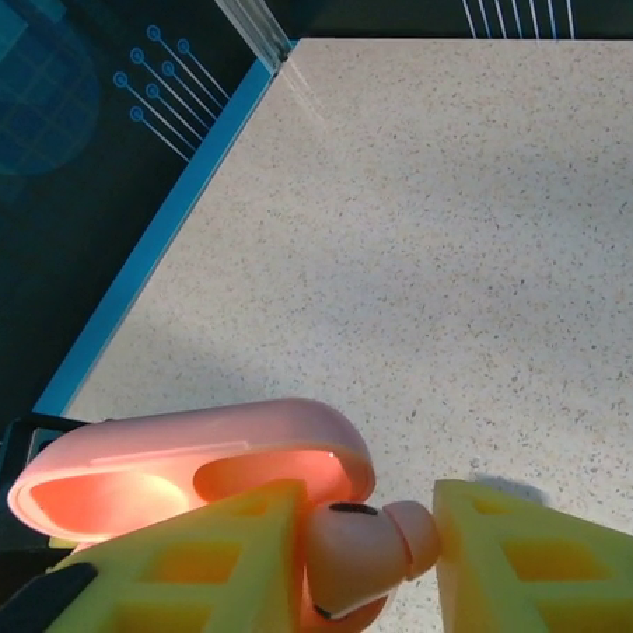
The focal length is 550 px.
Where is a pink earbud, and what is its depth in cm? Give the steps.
Position in the image: (360, 556)
Endpoints: (370, 507), (374, 602)
Size in pixels = √((374 - 370)² + (602 - 507)²) = 95 px
Actual size ≈ 1.4 cm
Depth = focal length · actual size / size in pixels = 550 · 1.4 / 95 = 8.1 cm
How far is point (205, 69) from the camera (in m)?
0.74
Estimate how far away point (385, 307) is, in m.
0.51
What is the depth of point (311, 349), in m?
0.52
